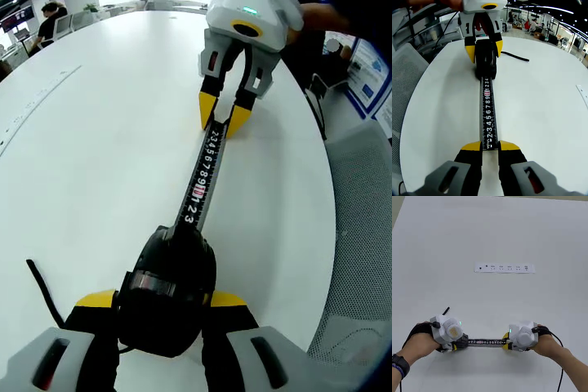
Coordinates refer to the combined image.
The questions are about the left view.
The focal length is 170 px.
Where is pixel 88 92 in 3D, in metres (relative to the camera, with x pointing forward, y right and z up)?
(0.221, -0.177, 0.188)

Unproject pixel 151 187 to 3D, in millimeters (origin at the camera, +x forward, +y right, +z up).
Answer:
(175, -46, 9)

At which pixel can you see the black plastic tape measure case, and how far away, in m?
(166, 282), 0.069 m

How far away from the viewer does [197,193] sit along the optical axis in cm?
17.2

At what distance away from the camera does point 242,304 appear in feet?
0.262

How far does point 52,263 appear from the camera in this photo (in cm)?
12.3

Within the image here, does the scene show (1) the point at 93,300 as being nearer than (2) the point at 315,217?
Yes

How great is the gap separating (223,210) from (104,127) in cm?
18.3

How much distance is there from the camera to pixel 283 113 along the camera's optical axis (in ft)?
0.923

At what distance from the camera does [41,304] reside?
0.100 meters

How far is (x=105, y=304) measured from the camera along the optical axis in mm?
68

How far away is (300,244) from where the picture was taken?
0.185 metres

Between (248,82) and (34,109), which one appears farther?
(34,109)

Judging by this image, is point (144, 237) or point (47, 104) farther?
point (47, 104)

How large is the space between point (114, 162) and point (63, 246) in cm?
11.1

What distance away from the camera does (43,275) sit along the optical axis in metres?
0.114

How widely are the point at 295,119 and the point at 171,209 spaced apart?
0.312m

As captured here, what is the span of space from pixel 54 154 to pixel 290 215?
31.6 cm
